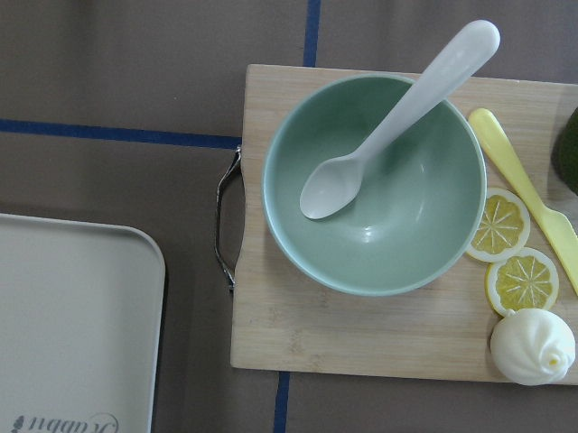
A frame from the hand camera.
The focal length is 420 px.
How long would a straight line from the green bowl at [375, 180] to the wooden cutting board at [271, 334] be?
Looks like 14.4 cm.

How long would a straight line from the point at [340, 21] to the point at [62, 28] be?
Looks like 22.2 cm.

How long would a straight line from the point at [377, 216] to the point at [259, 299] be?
Looks like 11.2 cm.

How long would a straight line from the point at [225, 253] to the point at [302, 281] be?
Looks like 6.8 cm.

